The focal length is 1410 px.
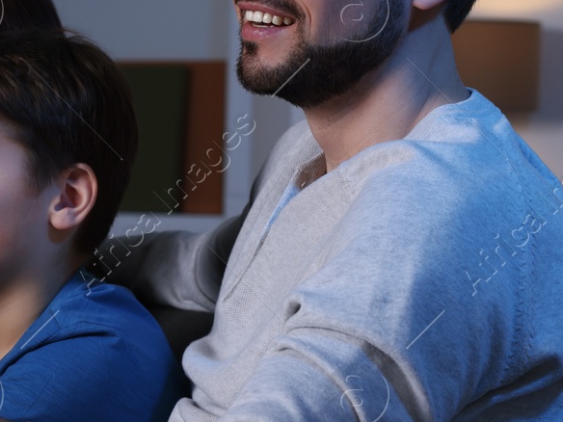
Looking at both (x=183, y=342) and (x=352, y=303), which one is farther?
(x=183, y=342)

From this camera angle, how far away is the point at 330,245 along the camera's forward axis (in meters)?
1.09

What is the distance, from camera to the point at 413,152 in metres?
1.11

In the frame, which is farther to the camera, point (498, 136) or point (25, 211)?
point (25, 211)

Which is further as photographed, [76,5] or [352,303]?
[76,5]

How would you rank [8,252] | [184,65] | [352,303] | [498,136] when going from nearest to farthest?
[352,303]
[498,136]
[8,252]
[184,65]

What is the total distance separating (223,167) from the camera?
338 cm

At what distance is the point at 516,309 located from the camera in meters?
1.07

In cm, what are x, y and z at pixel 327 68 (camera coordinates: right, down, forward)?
(4, -13, 126)

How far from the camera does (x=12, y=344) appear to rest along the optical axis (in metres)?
1.43

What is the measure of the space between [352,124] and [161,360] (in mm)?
315

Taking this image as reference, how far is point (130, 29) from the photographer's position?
144 inches

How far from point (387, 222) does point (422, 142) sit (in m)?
0.13

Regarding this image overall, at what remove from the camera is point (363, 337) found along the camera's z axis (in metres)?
0.95

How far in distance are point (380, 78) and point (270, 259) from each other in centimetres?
19

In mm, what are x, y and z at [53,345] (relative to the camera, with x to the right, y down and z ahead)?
(-217, 128, 1333)

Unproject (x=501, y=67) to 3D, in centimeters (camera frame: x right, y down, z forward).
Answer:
(52, -34, 343)

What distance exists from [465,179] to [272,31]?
0.97ft

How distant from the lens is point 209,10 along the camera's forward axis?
3590 millimetres

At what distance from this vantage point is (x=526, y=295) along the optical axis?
1.08 meters

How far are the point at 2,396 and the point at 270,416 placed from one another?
446mm

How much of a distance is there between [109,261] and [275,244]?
1.27ft

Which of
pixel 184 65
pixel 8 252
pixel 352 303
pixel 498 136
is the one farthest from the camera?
pixel 184 65
